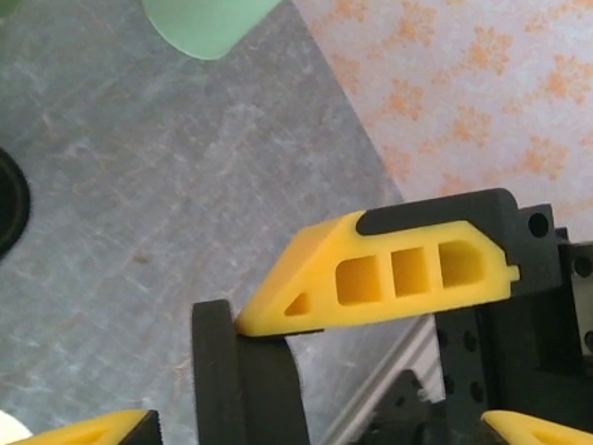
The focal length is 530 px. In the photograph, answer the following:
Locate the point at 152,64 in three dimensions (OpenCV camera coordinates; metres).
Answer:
(-0.132, -0.145, 0.494)

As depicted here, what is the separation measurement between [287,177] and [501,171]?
0.284 meters

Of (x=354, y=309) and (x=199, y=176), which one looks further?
(x=199, y=176)

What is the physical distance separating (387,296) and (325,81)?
567 millimetres

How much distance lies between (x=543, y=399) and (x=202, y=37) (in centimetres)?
45.1

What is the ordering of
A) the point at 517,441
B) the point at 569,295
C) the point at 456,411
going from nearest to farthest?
the point at 517,441, the point at 569,295, the point at 456,411

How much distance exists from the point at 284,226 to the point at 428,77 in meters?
0.285

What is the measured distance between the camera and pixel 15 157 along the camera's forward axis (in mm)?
390

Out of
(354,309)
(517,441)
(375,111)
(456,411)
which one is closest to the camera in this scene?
(517,441)

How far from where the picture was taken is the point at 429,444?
1.431ft

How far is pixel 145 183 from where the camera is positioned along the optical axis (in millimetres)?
453

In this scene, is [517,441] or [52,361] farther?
[52,361]

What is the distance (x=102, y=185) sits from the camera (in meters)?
0.427

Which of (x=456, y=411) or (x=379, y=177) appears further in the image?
(x=379, y=177)

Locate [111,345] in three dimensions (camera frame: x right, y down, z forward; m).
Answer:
(-0.137, 0.092, 0.395)

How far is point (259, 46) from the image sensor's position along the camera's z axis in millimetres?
596

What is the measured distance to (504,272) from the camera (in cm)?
12.4

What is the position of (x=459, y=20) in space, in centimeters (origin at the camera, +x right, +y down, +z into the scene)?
(18.9, -23.3, 61.5)

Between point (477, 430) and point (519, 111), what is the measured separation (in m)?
0.600

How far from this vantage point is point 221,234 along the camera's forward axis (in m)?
0.488

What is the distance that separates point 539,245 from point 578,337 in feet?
0.131

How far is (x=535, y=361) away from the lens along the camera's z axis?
14.8cm

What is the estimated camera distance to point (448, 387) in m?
0.182
